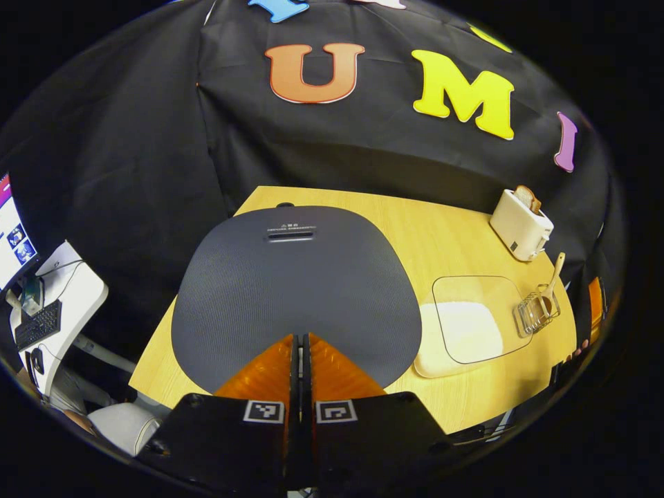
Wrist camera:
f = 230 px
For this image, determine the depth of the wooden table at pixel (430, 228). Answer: 22.1 in
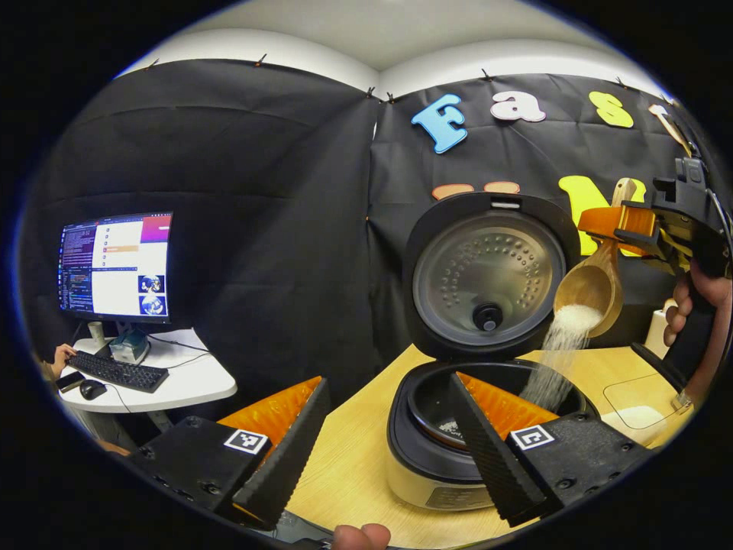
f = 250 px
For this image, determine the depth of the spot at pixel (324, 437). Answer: 11.7 in
